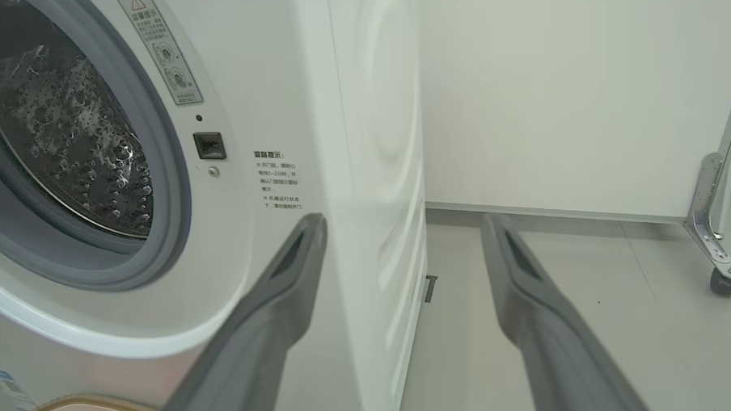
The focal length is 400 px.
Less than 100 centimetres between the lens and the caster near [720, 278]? yes
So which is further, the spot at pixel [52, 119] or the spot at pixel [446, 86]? Ranking the spot at pixel [52, 119] and the spot at pixel [446, 86] by depth, the farther comes out as the spot at pixel [446, 86].
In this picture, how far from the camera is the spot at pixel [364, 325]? In this image, the depth of the spot at pixel [364, 325] is roughly 37.8 centimetres.
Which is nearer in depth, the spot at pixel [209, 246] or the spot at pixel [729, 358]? In the comparison between the spot at pixel [209, 246] and the spot at pixel [729, 358], the closer to the camera is the spot at pixel [209, 246].
